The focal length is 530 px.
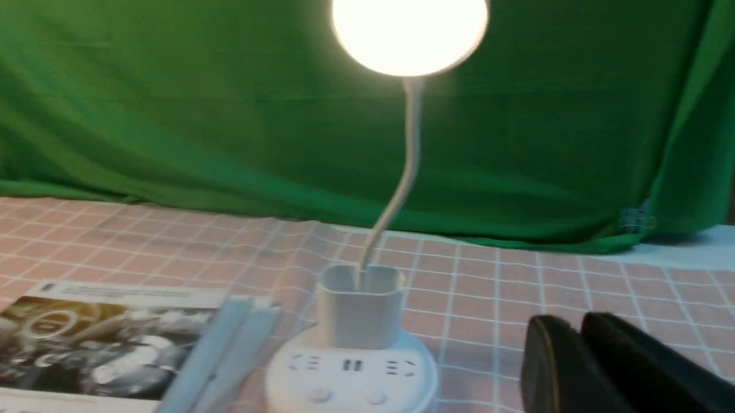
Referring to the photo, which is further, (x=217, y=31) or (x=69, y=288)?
(x=217, y=31)

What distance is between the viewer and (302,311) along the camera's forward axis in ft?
1.733

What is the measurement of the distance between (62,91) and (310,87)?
0.362 meters

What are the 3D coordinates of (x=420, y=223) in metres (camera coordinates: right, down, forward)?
(0.070, 0.022, 0.694)

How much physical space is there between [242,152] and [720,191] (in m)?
0.600

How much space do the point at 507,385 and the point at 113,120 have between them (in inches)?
24.47

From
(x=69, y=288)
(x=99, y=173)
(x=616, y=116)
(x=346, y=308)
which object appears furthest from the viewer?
(x=99, y=173)

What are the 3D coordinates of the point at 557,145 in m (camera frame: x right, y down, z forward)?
(0.225, -0.072, 0.623)

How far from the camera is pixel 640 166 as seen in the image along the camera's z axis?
24.05 inches

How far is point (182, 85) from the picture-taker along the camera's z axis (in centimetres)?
70.1

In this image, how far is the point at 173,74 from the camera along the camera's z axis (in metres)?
0.697

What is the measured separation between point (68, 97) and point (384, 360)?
606 millimetres

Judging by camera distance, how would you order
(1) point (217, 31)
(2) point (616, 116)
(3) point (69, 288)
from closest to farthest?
1. (3) point (69, 288)
2. (2) point (616, 116)
3. (1) point (217, 31)

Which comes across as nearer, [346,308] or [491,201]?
[346,308]

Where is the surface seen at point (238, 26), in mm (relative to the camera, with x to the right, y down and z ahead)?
(-155, -217, 649)

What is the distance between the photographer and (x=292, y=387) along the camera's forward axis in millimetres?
391

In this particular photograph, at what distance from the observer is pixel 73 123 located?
75.2 cm

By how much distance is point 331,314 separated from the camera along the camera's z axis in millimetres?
420

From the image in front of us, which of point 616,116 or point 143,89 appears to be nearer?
point 616,116

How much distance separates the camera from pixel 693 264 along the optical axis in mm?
614

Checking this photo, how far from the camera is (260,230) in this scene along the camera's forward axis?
70.8cm

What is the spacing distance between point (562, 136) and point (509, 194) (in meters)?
0.094

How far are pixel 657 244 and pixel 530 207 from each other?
167mm
